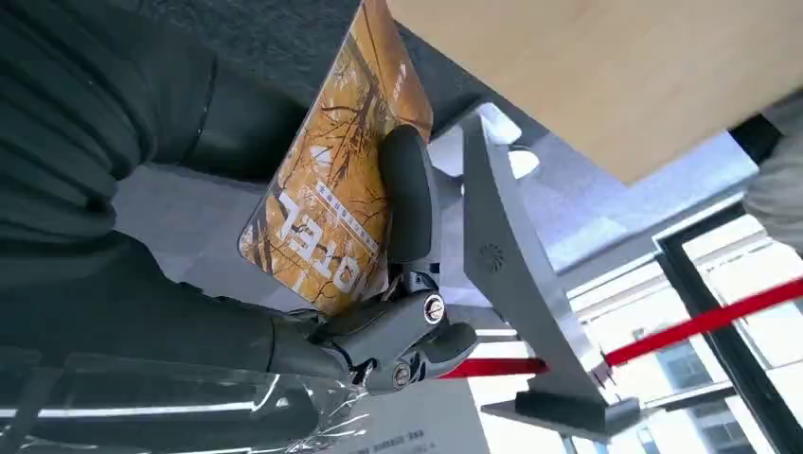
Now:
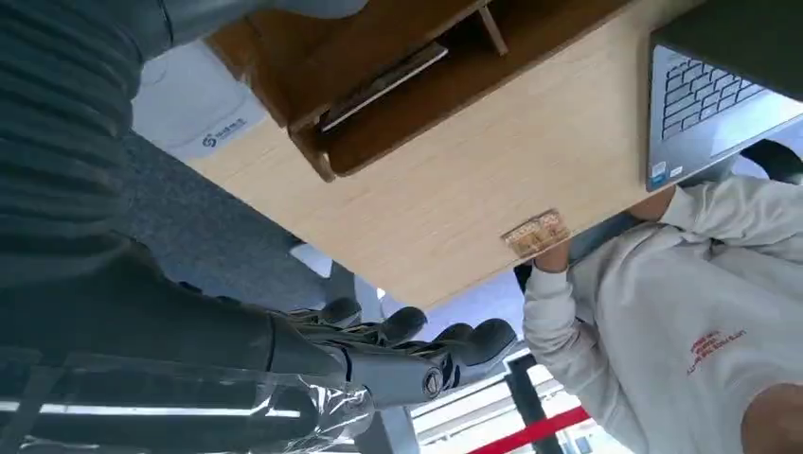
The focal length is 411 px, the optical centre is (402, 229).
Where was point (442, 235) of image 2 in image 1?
[699, 57]
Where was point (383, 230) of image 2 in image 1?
[617, 62]
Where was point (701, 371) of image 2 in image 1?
out of view
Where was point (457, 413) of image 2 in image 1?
[602, 297]
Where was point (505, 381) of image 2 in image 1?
[655, 262]
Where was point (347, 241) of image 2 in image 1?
[563, 90]
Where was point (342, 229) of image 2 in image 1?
[560, 70]
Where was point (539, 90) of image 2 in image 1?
out of view
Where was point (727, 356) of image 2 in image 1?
out of view
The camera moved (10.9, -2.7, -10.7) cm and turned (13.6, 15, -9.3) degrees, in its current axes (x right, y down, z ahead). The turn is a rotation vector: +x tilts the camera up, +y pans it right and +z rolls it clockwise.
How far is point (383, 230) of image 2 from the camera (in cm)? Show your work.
Match in image 1: (617, 62)
Lens distortion: small
Corrected for the turn = (617, 62) rotated by (-13.6, -15, 9.3) degrees = (499, 201)
Parallax in x = 499 - 383 = 116 px
Pixels from centre = 499 - 402 = 97 px
Depth = (focal length * move right - pixels from centre * move ahead) / parallax = (411 * 10.9 - 97 * (-10.7)) / 116 = (4479.9 - (-1037.9)) / 116 = 5517.8 / 116 = 47.6 cm
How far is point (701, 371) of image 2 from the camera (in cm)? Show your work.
Match in image 1: out of view, so can't triangulate
Depth by eye: about 76.3 cm
